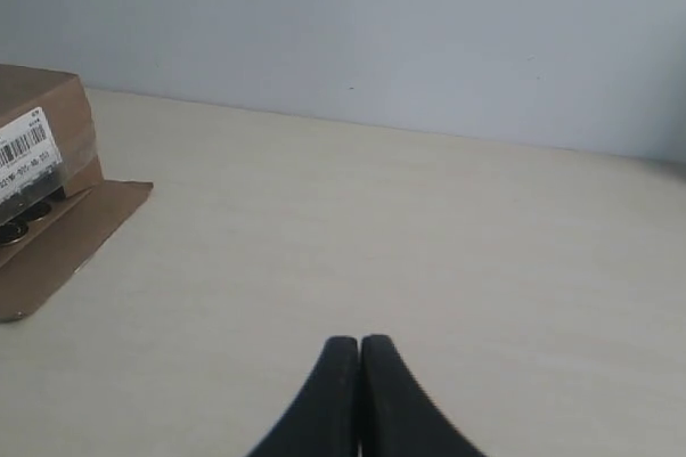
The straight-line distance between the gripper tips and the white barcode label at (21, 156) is 39 centimetres.
